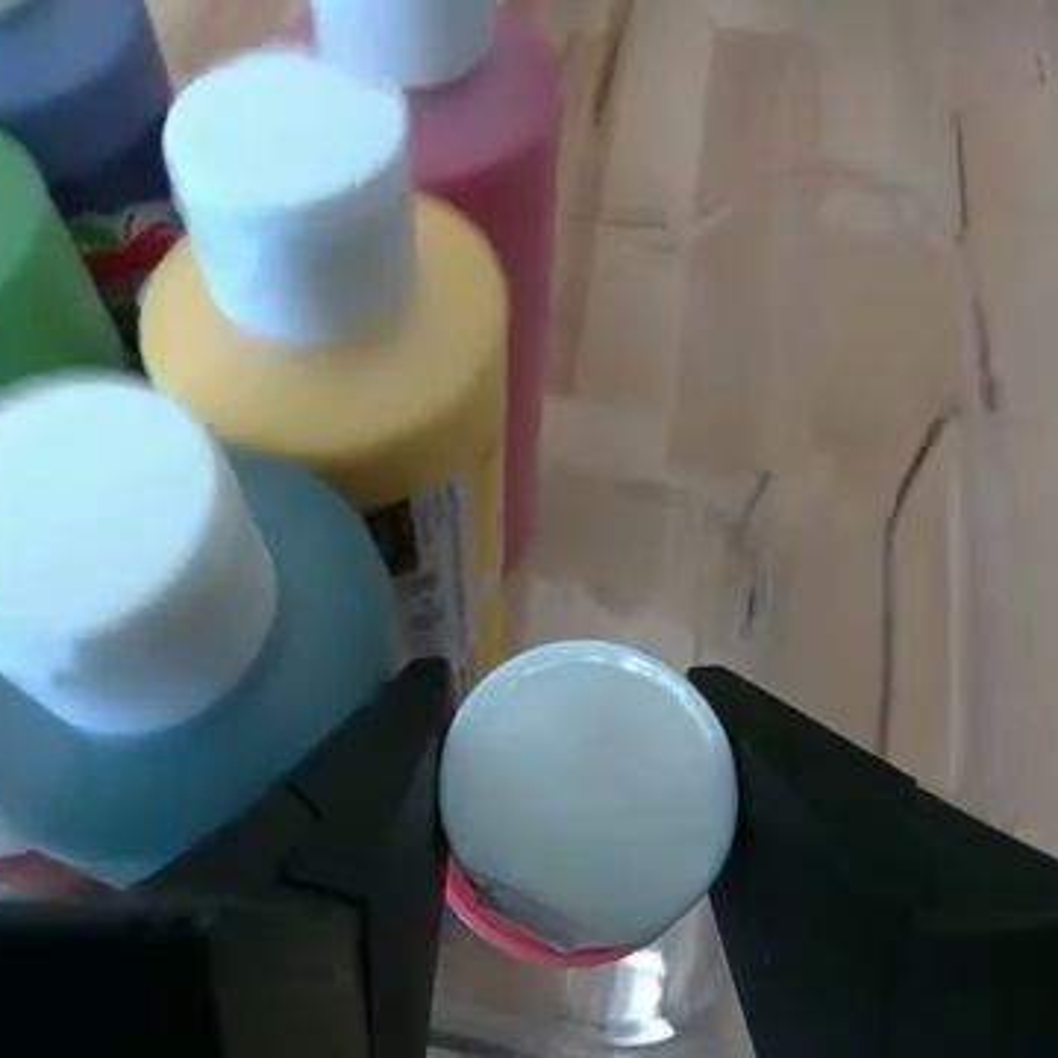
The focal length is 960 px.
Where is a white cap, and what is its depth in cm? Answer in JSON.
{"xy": [286, 133], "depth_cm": 10.2}
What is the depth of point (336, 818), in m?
0.069
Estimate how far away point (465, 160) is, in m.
0.141
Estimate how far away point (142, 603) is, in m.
0.076
